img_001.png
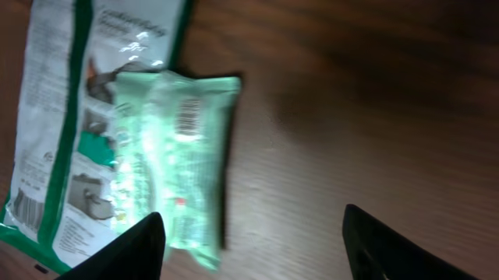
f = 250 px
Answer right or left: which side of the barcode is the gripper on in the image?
Right.

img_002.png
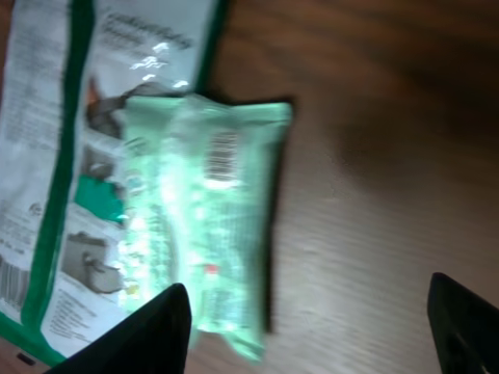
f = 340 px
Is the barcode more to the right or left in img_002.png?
Left.

